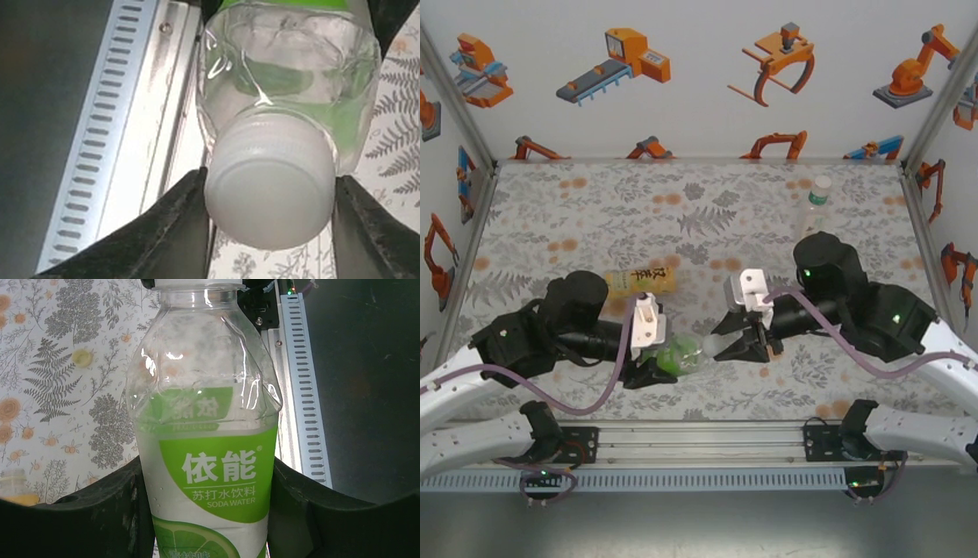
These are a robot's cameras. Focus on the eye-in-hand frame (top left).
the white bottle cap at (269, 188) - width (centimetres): 3.0
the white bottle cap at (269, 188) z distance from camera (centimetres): 12.8
